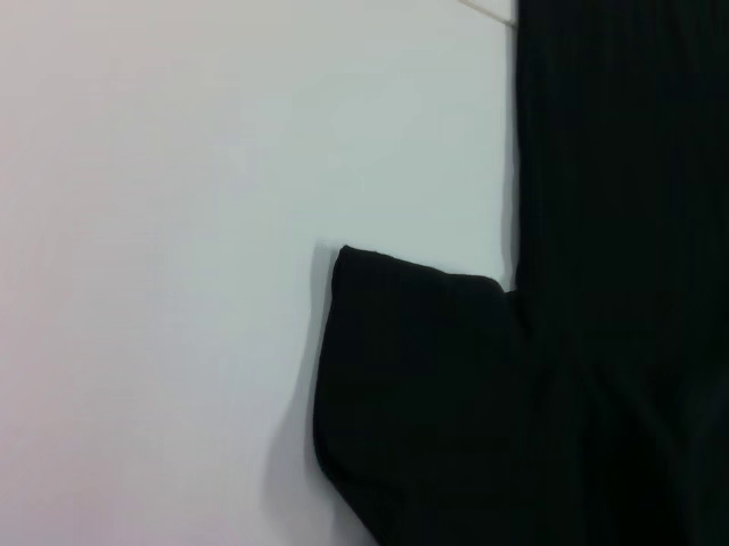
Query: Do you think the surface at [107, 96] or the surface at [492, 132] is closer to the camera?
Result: The surface at [107, 96].
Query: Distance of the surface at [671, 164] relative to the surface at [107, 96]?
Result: Around 11 inches.
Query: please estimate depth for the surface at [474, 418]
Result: Around 10 inches.
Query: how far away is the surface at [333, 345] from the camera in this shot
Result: Around 9 inches.
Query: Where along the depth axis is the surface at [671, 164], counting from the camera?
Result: Around 15 inches.
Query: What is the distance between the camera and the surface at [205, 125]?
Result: Around 10 inches.
